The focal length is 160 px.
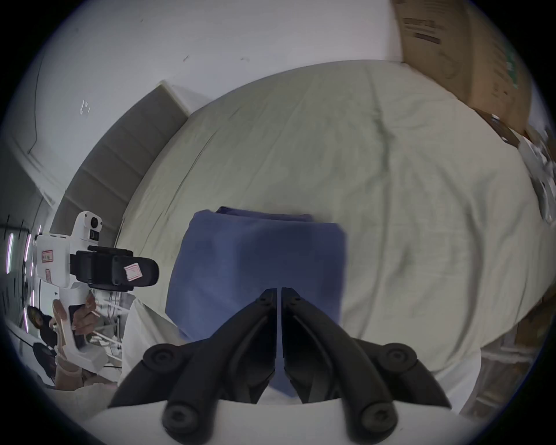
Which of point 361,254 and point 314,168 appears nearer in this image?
point 361,254

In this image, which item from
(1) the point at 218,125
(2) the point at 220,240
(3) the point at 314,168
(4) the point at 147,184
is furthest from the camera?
(4) the point at 147,184

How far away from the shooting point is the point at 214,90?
0.824 metres

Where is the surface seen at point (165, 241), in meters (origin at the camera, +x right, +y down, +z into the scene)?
(-0.252, 0.041, 0.314)

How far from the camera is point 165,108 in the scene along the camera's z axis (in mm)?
747

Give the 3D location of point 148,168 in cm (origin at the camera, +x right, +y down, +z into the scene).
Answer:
(-72.9, -30.5, 71.0)

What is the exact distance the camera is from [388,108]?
264 mm

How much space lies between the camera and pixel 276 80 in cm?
59.6

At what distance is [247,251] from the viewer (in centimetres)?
18.3

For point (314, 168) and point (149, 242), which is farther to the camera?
point (149, 242)

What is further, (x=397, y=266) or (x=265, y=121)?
(x=265, y=121)

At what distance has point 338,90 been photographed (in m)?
0.368

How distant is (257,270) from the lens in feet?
0.555

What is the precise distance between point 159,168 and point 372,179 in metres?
0.782

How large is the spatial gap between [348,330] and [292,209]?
0.171m

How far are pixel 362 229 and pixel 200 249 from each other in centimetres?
21.2

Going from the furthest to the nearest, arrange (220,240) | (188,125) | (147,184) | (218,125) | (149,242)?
1. (188,125)
2. (147,184)
3. (218,125)
4. (149,242)
5. (220,240)

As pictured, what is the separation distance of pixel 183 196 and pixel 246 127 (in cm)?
25.8

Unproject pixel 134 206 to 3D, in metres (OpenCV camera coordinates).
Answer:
(-0.621, -0.071, 0.532)

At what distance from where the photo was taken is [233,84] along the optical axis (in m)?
0.792

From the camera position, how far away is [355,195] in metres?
0.207

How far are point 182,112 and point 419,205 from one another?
4.495 ft

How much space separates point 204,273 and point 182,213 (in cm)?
20.3
